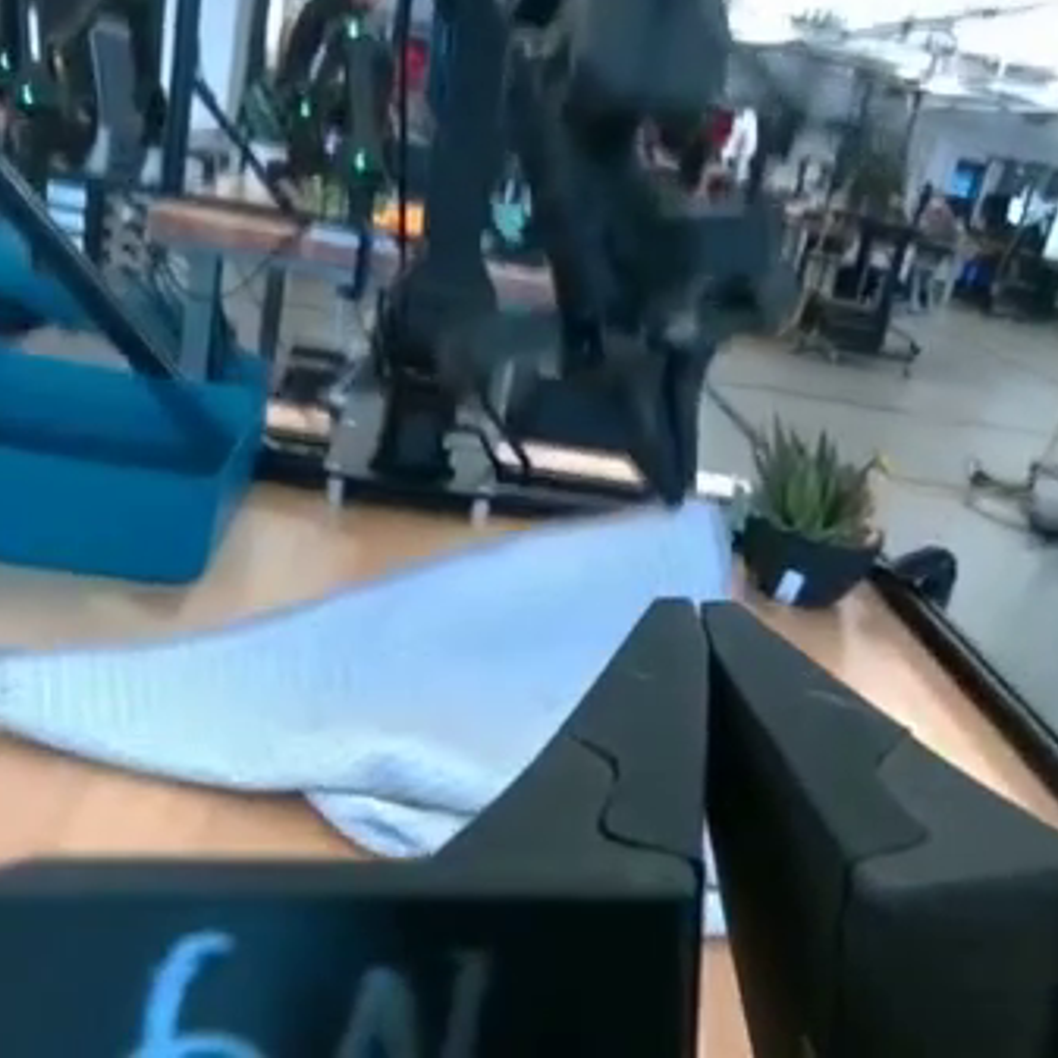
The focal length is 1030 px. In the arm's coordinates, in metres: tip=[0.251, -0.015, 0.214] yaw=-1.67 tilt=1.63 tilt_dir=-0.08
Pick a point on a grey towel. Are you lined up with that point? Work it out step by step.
Grey towel: pixel (365, 698)
Going straight down, the gripper lands: below the image
Gap right in the image ≈ -0.069 m
Gap up in the image ≈ 0.334 m
Image right, in the arm's axes = (cos(yaw), sin(yaw)) = (cos(-1.67), sin(-1.67)) = (-0.099, -0.995)
Image up, in the arm's axes = (-sin(yaw), cos(yaw)) = (0.995, -0.099)
Move = gap right · image right + gap up · image up = -0.069 · (-0.099, -0.995) + 0.334 · (0.995, -0.099) = (0.339, 0.036) m
Target = tip + move = (0.251, -0.015) + (0.339, 0.036) = (0.590, 0.021) m
Length of the move = √(0.339² + 0.036²) = 0.341 m
Lined up (within 0.02 m)? 0.341 ≥ 0.02, so no
